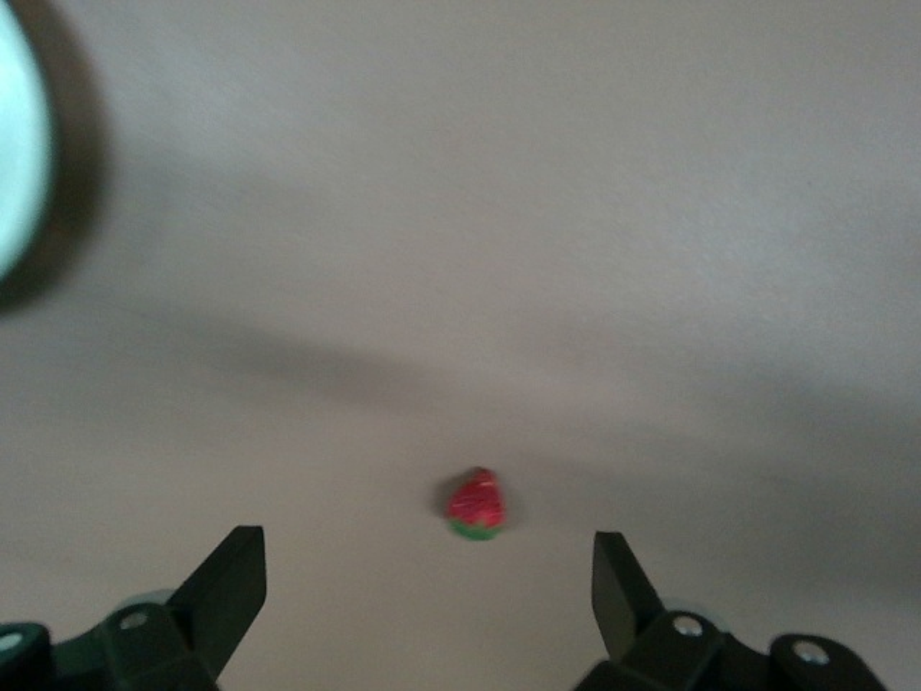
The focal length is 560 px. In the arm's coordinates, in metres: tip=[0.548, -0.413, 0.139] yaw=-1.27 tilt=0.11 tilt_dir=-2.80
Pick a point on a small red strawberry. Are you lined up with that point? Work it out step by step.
Small red strawberry: at (475, 507)
Going straight down, the gripper lands at: (444, 415)
Gap right in the picture ≈ 0.015 m
Gap up in the picture ≈ -0.045 m
Picture right, in the arm's axes = (cos(yaw), sin(yaw)) = (cos(-1.27), sin(-1.27)) = (0.296, -0.955)
Picture up, in the arm's axes = (-sin(yaw), cos(yaw)) = (0.955, 0.296)
Move = gap right * picture right + gap up * picture up = 0.015 * (0.296, -0.955) + (-0.045) * (0.955, 0.296) = (-0.039, -0.028) m
Target = tip + move = (0.548, -0.413) + (-0.039, -0.028) = (0.509, -0.441) m
Length of the move = sqrt((-0.039)^2 + (-0.028)^2) = 0.048 m
Lined up (within 0.02 m)? 0.048 >= 0.02, so no
